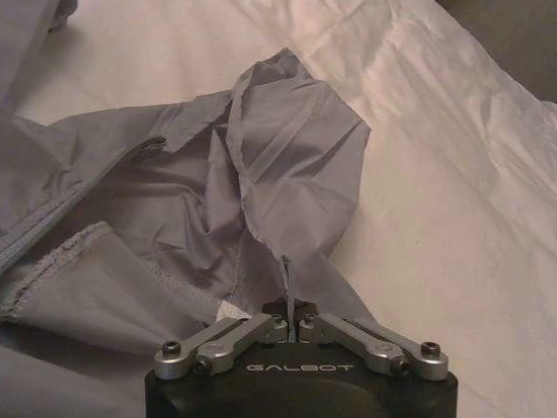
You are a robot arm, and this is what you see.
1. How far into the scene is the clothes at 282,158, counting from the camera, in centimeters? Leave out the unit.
32.2
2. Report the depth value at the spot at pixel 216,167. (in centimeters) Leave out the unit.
30.0
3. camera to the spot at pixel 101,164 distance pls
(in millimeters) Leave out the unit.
218
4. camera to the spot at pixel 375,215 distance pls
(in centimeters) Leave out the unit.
40.8
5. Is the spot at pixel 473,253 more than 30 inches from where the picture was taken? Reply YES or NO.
NO
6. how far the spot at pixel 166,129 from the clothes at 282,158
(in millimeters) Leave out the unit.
96
